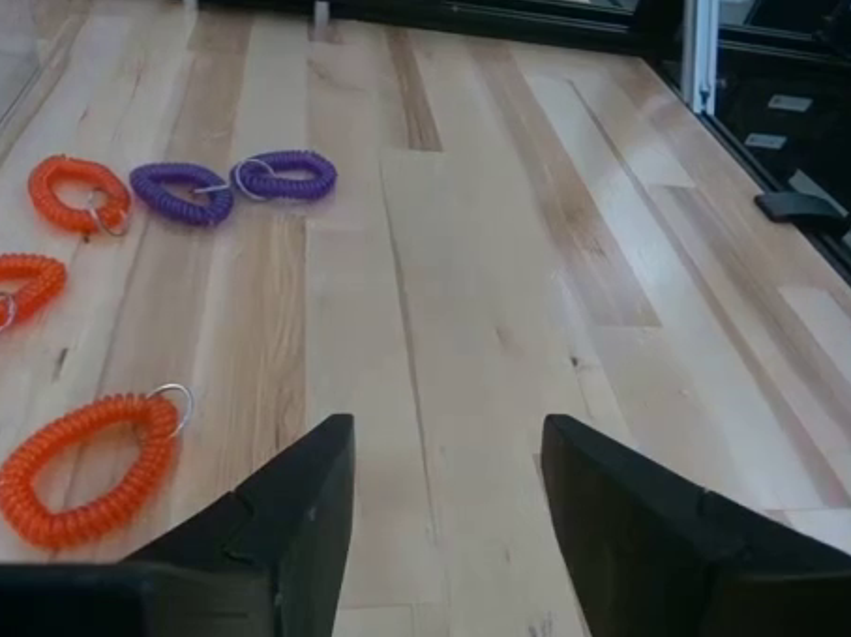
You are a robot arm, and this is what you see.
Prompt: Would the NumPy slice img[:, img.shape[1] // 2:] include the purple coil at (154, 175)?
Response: no

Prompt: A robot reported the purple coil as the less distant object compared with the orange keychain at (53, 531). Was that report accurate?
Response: no

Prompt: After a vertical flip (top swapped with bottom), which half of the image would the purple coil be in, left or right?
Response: left

